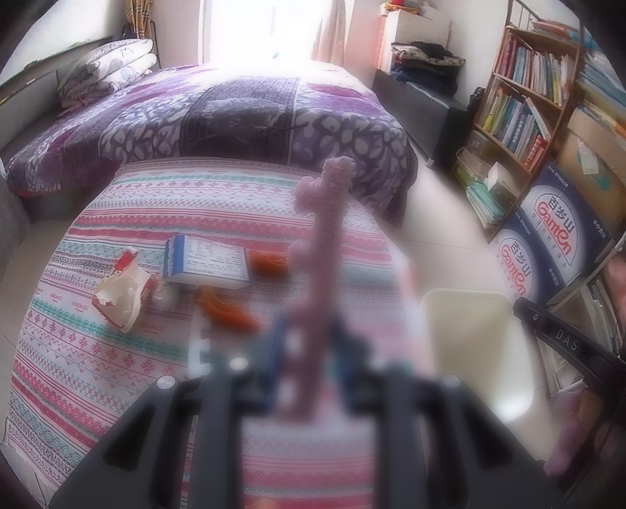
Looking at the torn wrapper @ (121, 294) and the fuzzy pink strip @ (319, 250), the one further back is the torn wrapper.
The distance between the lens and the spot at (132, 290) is 21.4 cm.
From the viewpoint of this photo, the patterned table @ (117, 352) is 20.2 cm away.
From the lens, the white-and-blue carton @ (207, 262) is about 25.8 cm away.
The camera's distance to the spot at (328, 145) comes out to 47.8 cm.
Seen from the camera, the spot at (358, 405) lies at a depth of 6.4 cm.
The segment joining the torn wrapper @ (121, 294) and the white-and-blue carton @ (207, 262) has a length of 11.1 cm.
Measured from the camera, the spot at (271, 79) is 66.5 cm away.
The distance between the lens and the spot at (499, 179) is 70.0 cm.
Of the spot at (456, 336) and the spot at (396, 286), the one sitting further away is the spot at (456, 336).
